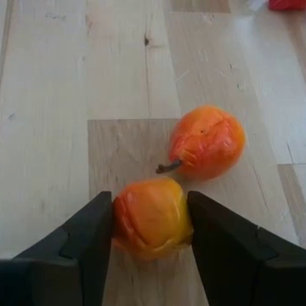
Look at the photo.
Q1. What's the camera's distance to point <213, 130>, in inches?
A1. It's 4.3 inches away.

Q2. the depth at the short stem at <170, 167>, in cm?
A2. It's roughly 10.7 centimetres from the lens.

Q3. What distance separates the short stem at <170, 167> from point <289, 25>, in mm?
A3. Looks like 137 millimetres.

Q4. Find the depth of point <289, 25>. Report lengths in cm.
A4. That's 18.0 centimetres.

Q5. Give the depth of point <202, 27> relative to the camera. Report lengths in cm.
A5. Roughly 16.6 centimetres from the viewpoint.

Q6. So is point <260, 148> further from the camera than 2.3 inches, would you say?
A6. yes

